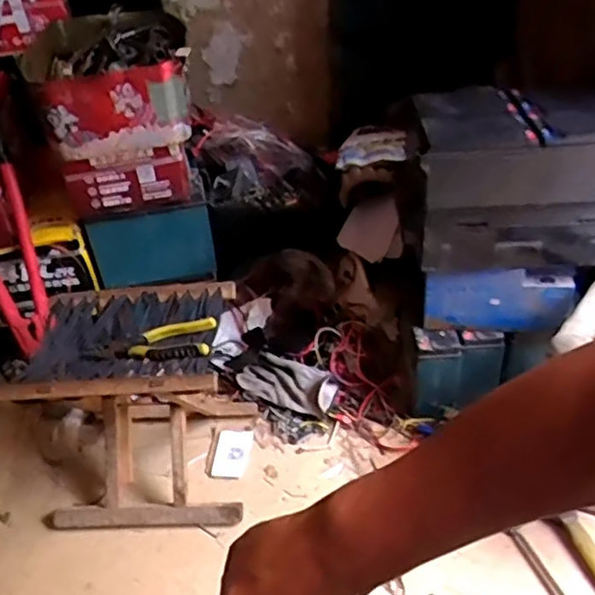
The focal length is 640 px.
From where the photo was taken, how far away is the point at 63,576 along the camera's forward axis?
949mm

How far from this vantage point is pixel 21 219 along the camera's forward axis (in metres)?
1.14

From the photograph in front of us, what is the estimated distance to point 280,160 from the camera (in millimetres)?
1407

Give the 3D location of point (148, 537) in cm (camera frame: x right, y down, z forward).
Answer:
(-23.3, 37.4, 98.6)

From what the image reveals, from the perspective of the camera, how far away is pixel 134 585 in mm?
935

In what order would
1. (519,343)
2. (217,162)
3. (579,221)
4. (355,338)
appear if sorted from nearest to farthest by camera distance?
1. (579,221)
2. (519,343)
3. (355,338)
4. (217,162)

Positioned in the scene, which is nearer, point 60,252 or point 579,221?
point 579,221

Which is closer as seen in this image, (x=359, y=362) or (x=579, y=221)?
(x=579, y=221)

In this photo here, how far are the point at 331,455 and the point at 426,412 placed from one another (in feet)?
0.63

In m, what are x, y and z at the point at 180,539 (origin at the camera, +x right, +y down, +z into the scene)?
(-0.182, 0.378, 0.986)

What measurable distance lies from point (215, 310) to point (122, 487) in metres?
0.33

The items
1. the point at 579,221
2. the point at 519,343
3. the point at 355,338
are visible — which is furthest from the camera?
the point at 355,338

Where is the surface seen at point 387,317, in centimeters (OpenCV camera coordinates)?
(17.1, 3.8, 122.0)

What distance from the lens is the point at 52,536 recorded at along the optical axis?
1008 millimetres

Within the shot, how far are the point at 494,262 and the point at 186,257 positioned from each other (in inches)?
23.40

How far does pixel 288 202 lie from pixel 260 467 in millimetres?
582

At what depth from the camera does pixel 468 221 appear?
97.9 cm

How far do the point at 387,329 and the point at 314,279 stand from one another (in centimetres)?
18.7

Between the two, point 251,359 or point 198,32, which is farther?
point 198,32

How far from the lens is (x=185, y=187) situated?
1.18 m

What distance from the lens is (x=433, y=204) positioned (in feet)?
3.14

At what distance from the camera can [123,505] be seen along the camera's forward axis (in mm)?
1013

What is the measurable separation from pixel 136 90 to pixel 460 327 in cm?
65.6
